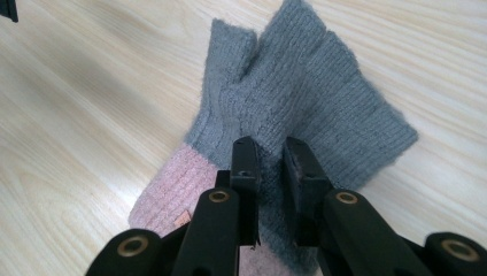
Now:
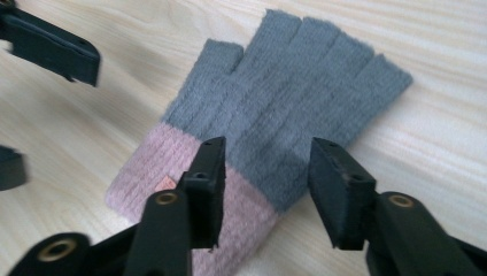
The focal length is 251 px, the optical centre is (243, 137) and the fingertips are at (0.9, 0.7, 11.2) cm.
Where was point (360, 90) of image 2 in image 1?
[366, 137]
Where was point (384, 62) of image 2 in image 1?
[391, 113]
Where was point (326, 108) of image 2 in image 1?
[329, 150]
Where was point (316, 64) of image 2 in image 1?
[328, 102]
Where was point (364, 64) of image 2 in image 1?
[372, 112]
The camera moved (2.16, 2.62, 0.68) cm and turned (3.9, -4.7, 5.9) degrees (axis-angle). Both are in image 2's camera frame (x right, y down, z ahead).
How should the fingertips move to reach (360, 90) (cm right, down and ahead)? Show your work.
Match in image 1: (366, 137)
Lens distortion: small
With the camera's turn undone = (366, 137) rotated by (-3.9, 4.7, -5.9) degrees = (393, 140)
Shift in y = 140 - 90 = 50 px
Pixels from centre = 140 - 137 = 3 px
Depth = (focal length * move down - pixels from centre * move ahead) / shift = (251 * 2.62 - 3 * 0.68) / 50 = (657.62 - 2.04) / 50 = 655.58 / 50 = 13.1 cm
Right of the camera = (x - centre x) * depth / focal length = (360 - 243) * 13.1 / 251 = 6.1 cm
Down from the camera = (y - centre y) * depth / focal length = (90 - 137) * 13.1 / 251 = -2.5 cm
Offset = (right, down, depth) - fingertips = (6.1, -2.5, 13.1) - (0.9, 0.7, 11.2) = (5.2, -3.2, 1.9) cm
Would closing now pinch that exact spot? no
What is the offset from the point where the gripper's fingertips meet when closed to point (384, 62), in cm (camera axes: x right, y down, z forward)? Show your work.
Match in image 1: (391, 113)
Lens distortion: small
With the camera's turn undone = (391, 113) rotated by (-3.9, 4.7, -5.9) degrees = (417, 112)
Shift in y = 112 - 62 = 50 px
Pixels from centre = 112 - 137 = -25 px
Depth = (focal length * move down - pixels from centre * move ahead) / shift = (251 * 2.62 - (-25) * 0.68) / 50 = (657.62 - (-17)) / 50 = 674.62 / 50 = 13.5 cm
Right of the camera = (x - centre x) * depth / focal length = (384 - 243) * 13.5 / 251 = 7.6 cm
Down from the camera = (y - centre y) * depth / focal length = (62 - 137) * 13.5 / 251 = -4.0 cm
Offset = (right, down, depth) - fingertips = (7.6, -4.0, 13.5) - (0.9, 0.7, 11.2) = (6.7, -4.7, 2.3) cm
Would closing now pinch that exact spot? no
